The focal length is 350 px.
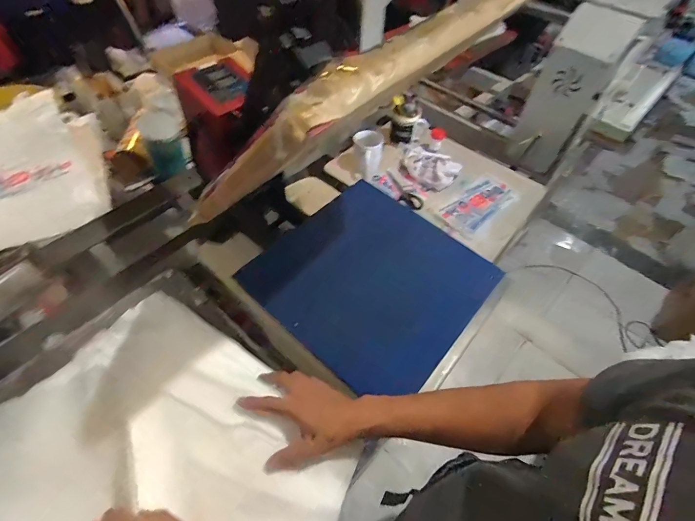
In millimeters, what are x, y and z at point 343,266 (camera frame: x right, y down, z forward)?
(-9, 13, 842)

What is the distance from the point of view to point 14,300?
710 mm

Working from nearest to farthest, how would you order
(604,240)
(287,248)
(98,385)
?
(98,385) < (287,248) < (604,240)

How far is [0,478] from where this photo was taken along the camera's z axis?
41.5 centimetres

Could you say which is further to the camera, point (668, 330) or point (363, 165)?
point (668, 330)

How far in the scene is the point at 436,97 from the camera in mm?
1278

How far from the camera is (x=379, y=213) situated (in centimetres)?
79.5

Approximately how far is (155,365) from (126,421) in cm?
7.9

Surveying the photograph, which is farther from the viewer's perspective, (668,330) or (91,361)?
(668,330)

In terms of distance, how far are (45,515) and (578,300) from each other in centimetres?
167.0

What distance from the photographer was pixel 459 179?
0.999 m

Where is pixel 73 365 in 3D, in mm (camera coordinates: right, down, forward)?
(-389, 149, 501)

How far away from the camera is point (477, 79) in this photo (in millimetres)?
1548

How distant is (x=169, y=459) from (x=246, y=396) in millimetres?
120

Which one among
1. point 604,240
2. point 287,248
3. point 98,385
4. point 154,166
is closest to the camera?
point 98,385

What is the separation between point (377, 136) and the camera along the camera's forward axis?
0.987 metres

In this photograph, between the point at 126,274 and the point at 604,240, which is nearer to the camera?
the point at 126,274

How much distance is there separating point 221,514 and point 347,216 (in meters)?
0.591

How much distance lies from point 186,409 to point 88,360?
159 mm

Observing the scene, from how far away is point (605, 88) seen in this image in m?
0.964

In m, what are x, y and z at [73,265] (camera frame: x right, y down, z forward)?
(-0.611, 0.011, 0.787)

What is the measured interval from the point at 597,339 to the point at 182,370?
1.559 m

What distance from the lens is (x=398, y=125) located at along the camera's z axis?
1069 mm
